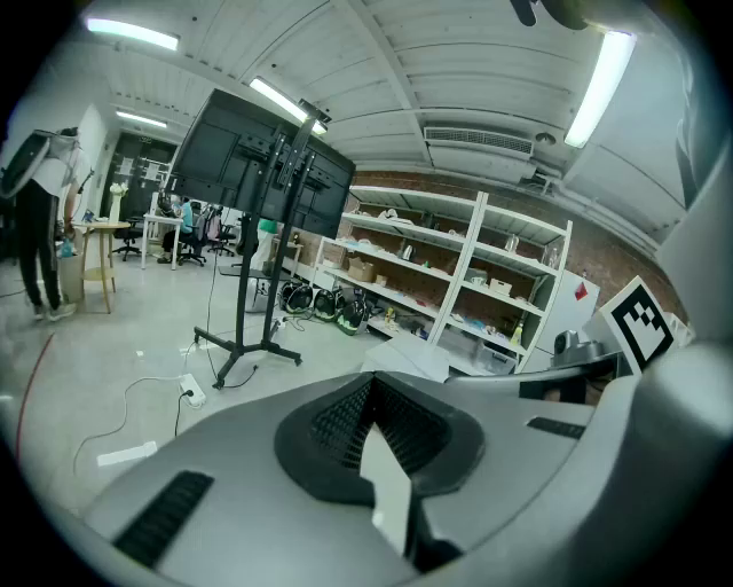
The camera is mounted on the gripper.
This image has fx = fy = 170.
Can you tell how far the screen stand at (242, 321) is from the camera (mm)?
Somewhere near 954 millimetres.
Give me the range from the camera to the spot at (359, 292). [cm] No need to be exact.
About 214 centimetres from the camera.
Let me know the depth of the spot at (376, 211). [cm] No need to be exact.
The camera is 282 centimetres from the spot at (376, 211).
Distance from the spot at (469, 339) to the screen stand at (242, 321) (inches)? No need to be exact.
About 95 inches, straight-line.
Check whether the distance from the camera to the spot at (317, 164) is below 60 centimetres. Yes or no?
No
